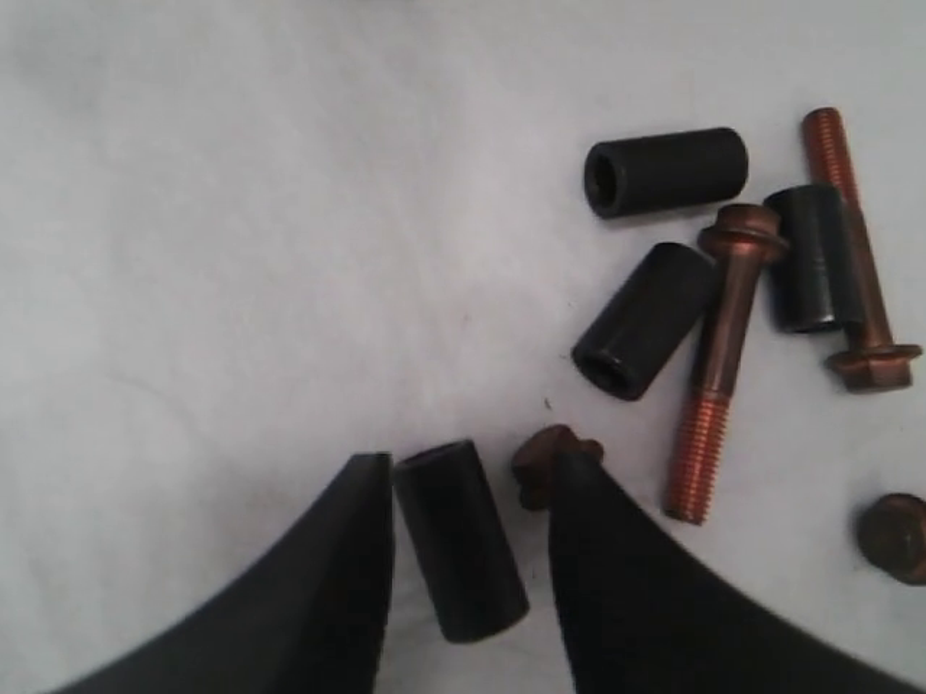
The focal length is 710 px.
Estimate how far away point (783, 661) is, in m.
0.062
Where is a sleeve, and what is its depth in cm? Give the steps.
Pixel: (460, 547)
Edge pixels: (428, 449), (491, 636)
Apparent size = sqrt((491 - 428)^2 + (636 - 449)^2) = 197 px
True size ≈ 3.5 cm
Depth = focal length * true size / apparent size = 710 * 3.5 / 197 = 12.6 cm
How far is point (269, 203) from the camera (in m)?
0.146
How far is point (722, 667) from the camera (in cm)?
6.1
